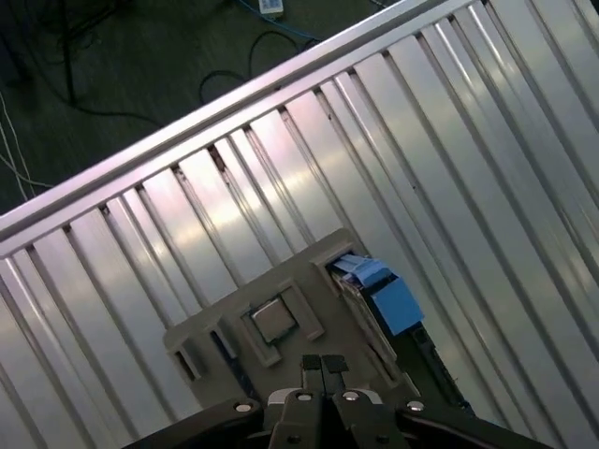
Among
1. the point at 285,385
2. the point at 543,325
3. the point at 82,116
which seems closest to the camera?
the point at 285,385

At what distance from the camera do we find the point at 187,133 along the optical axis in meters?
0.366

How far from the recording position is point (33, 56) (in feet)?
3.874

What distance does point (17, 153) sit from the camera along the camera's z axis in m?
1.178

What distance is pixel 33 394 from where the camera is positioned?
35.1 cm

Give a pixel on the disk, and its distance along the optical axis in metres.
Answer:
[356, 282], 0.222 metres

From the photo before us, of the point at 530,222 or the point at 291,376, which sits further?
the point at 530,222

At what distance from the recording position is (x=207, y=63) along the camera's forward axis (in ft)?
3.938

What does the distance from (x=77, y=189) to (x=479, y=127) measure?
405mm

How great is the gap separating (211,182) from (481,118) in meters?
0.280

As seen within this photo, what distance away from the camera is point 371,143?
372 mm

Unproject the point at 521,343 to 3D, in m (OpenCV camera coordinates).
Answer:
(0.226, 0.116, 0.370)

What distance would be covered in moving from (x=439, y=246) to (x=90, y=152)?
117.2 cm

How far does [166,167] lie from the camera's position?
364mm

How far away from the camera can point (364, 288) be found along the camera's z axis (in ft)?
0.684

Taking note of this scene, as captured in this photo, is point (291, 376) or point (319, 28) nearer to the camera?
point (291, 376)

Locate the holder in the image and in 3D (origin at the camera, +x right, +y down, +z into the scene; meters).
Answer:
(309, 271), at (0.011, 0.041, 0.355)

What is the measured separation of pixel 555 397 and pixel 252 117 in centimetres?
41.3

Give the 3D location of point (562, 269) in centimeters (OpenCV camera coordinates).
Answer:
(26.9, 4.2, 37.3)
